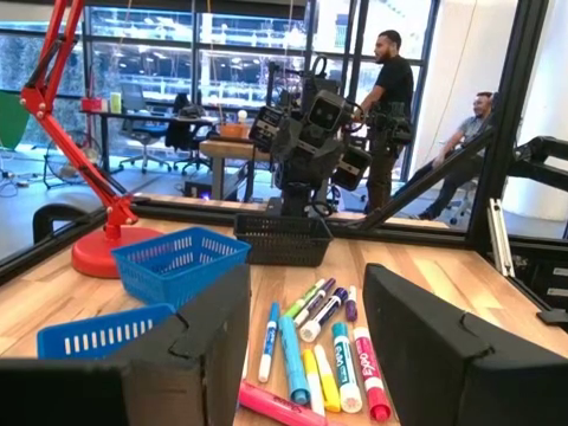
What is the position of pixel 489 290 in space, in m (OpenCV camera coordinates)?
(0.314, 0.119, 0.590)

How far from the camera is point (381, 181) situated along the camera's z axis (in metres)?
2.322

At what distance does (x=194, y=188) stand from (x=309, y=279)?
2.192 m

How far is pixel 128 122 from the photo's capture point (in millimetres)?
3772

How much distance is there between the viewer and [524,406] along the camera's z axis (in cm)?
4.9

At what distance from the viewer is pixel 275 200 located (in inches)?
34.33

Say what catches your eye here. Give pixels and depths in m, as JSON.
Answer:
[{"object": "black tray", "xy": [284, 240], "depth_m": 0.604}]

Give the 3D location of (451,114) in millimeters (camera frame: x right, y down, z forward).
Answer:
(1594, -941, 3687)

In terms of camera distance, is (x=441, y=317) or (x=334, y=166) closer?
(x=441, y=317)

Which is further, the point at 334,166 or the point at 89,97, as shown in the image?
the point at 89,97

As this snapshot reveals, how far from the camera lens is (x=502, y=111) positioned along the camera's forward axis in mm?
684

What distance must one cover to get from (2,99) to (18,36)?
72.6 cm

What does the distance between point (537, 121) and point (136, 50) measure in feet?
12.504

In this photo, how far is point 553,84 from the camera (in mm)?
3341

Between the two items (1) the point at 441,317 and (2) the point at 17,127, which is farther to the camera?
(2) the point at 17,127

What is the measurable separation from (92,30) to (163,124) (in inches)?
44.80

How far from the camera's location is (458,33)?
3617 millimetres

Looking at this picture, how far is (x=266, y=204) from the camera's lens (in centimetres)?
93.1
